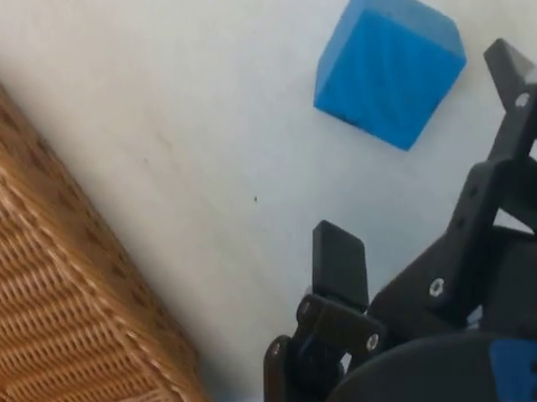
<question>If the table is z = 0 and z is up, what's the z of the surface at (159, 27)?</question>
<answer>0.000 m.</answer>
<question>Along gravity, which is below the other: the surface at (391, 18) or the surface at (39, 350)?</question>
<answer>The surface at (39, 350).</answer>
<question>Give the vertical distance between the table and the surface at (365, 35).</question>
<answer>0.049 m.</answer>
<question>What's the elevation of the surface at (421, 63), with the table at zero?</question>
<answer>0.049 m.</answer>
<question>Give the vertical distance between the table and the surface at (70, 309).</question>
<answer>0.016 m.</answer>
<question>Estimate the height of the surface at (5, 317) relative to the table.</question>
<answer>0.016 m.</answer>
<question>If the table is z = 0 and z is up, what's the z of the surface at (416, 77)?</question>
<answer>0.050 m.</answer>
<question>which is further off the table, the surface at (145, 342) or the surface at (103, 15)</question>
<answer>The surface at (145, 342).</answer>
